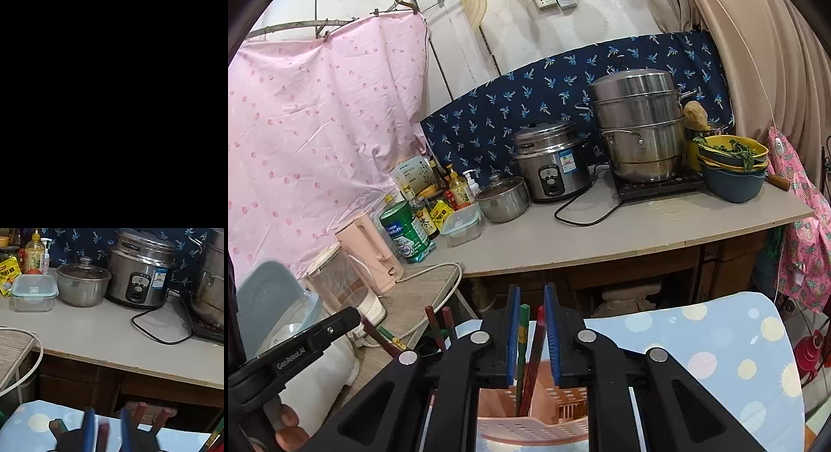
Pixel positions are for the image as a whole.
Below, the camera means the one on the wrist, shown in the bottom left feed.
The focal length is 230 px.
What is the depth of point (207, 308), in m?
0.71
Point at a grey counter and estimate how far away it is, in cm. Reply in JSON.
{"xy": [114, 338], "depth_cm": 63.5}
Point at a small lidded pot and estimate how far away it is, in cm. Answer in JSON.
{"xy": [83, 285], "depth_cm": 71.0}
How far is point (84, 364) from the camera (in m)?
0.72
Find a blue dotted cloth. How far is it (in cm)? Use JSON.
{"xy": [32, 436], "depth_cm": 39.0}
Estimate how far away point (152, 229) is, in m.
0.87
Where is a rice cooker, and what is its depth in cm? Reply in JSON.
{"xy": [140, 275], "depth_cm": 72.2}
